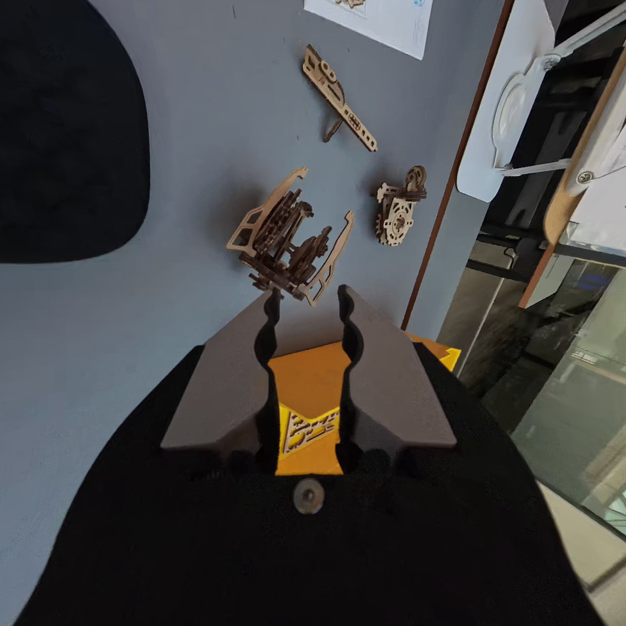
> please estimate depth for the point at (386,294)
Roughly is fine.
approximately 0.38 m
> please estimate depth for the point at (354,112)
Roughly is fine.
approximately 0.23 m
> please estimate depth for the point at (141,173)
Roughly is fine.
approximately 0.15 m
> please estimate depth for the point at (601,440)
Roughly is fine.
approximately 3.12 m
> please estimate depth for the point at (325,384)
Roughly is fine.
approximately 0.25 m
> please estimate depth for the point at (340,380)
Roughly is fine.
approximately 0.26 m
